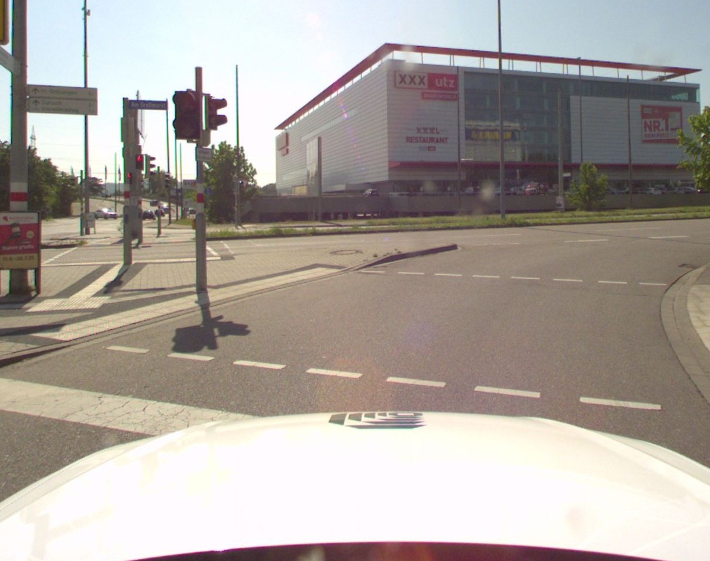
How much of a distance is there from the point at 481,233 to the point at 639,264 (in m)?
8.87

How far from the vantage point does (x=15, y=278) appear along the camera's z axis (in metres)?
10.6

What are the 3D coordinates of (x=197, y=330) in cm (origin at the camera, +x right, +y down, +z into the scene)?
(-175, 52, 659)

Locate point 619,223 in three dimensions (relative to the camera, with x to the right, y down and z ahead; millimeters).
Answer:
(11033, -2371, 23549)

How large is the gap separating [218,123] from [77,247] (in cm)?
1245

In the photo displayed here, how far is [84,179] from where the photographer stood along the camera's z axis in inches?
1271

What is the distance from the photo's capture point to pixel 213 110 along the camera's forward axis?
30.0 ft

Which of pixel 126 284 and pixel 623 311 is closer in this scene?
pixel 623 311

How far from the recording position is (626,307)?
7.61 metres

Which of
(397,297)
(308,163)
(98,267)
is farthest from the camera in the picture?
(308,163)

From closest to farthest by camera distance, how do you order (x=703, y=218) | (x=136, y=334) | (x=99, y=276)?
(x=136, y=334) < (x=99, y=276) < (x=703, y=218)

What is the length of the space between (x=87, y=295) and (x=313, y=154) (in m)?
34.5

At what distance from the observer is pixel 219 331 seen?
6554mm

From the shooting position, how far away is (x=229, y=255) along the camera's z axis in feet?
46.4

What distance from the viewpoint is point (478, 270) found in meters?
10.9

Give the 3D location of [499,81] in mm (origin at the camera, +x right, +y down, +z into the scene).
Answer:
(6286, -8532, 23908)

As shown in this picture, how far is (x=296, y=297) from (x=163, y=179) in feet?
75.6

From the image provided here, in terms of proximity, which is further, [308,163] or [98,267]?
[308,163]

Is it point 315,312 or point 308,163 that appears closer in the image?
point 315,312

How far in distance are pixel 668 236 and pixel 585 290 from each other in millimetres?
10116

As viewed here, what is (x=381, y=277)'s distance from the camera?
10279 millimetres

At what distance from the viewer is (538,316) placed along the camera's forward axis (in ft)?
23.2

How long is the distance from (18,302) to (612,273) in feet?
31.7
